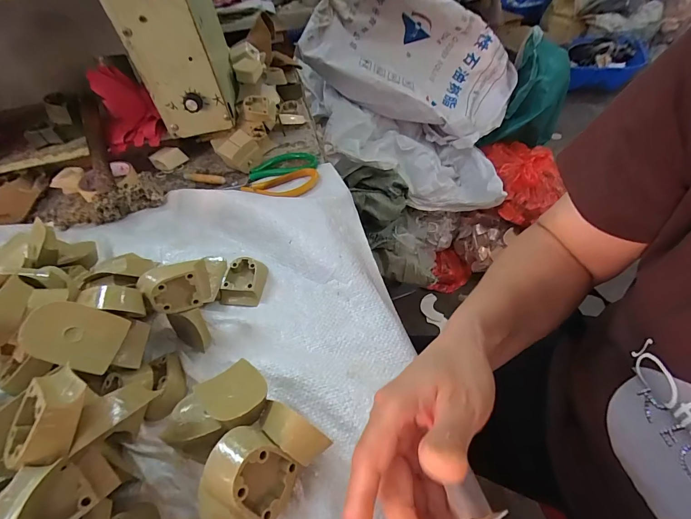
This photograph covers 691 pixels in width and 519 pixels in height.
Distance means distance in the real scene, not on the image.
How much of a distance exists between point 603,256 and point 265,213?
0.338 m

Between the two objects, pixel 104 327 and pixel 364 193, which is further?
pixel 364 193

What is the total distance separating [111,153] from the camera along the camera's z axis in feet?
1.803

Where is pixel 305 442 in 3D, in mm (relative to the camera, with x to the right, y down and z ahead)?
(-24, 108, 209)

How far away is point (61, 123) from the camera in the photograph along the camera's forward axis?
0.563m

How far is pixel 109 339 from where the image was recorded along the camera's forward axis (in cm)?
25.7

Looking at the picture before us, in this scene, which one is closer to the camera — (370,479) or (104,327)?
(370,479)

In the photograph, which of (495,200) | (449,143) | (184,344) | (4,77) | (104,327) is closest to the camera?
(104,327)

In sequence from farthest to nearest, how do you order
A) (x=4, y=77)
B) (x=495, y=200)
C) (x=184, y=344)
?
(x=495, y=200), (x=4, y=77), (x=184, y=344)

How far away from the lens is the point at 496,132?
46.75 inches

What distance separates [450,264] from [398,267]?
0.935 ft

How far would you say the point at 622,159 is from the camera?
235mm

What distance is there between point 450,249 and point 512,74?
645mm

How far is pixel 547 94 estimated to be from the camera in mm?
1134

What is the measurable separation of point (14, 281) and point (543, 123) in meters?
1.402

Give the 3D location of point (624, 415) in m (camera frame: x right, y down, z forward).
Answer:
(0.195, 0.108, 0.246)

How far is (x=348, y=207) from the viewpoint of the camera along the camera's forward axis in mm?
465

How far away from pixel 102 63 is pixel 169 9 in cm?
19.7

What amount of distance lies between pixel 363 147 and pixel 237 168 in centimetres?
58.0

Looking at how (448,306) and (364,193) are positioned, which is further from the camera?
(448,306)

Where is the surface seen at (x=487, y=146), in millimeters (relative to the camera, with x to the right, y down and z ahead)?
(483, -383, 1198)

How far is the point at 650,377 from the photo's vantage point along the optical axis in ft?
0.716

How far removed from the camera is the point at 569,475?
1.124 ft
